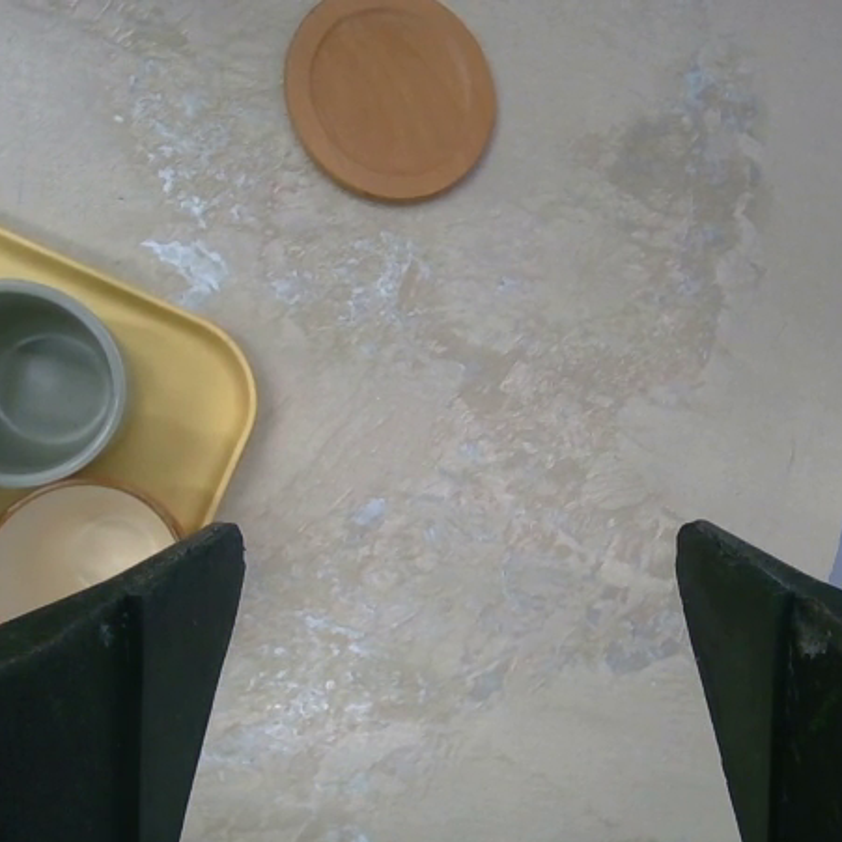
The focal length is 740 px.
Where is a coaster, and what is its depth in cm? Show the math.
Pixel: (391, 101)
Edges: (288, 100), (495, 100)
Size in pixels = 495 - 288 = 207 px
Physical size ~ 8.9 cm
Distance = focal length * physical size / size in pixels = 740 * 8.9 / 207 = 31.8 cm
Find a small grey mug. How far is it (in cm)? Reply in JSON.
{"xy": [6, 381], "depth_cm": 27.0}
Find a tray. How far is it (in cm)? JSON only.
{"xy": [193, 409], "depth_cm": 29.6}
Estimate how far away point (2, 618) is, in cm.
23.5
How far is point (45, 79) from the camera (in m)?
0.279
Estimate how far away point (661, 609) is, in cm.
36.2
